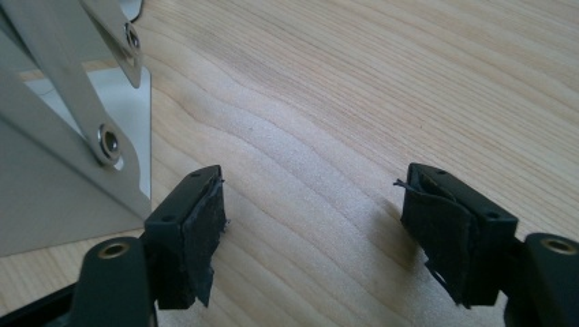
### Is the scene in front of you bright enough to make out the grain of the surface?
Yes, the lighting is bright enough to see the grain of the surface clearly.

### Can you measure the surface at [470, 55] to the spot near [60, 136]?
17.2 centimetres

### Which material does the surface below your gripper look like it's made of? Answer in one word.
Wood

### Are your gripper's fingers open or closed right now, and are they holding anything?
Open and holding nothing

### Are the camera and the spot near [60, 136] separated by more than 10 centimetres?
No

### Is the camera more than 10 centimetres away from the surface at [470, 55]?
Yes

